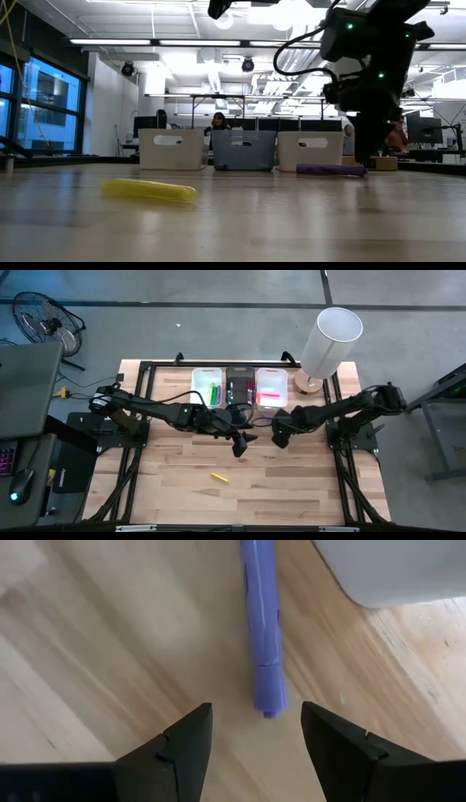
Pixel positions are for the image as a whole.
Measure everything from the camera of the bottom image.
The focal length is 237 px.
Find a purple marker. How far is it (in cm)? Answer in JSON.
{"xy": [262, 635], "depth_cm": 12.4}
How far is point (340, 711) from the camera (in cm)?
14.3
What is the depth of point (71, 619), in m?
0.12
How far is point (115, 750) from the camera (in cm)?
13.1
